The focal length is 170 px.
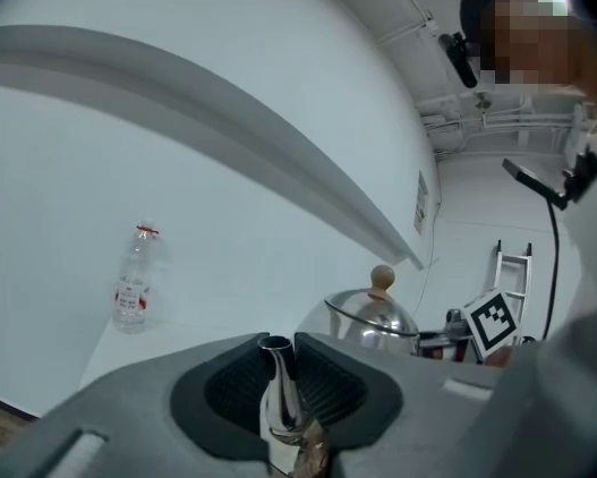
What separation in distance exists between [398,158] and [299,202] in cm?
74.2

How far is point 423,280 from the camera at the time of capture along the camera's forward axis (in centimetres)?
155.0

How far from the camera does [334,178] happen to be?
26.23 inches

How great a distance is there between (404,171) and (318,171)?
0.735 metres

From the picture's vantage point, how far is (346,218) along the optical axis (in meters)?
0.877

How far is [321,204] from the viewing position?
75.9 cm

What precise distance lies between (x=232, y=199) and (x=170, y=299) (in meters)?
0.369

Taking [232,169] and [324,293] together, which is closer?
[232,169]

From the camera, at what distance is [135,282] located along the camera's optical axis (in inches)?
11.87

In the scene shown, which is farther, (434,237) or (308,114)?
(434,237)

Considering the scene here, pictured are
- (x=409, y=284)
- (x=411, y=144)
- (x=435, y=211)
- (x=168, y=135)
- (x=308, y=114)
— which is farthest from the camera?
(x=435, y=211)

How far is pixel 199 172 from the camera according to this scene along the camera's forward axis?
447 mm

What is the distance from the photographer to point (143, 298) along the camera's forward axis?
312mm

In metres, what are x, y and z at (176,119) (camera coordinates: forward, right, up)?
(0.379, -0.347, 0.362)

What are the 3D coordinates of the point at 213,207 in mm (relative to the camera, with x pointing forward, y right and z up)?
(483, -257, 99)

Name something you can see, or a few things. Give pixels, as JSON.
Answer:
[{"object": "domed lid", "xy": [371, 313]}]

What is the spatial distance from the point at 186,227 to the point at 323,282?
0.642 metres

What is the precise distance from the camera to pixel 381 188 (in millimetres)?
792
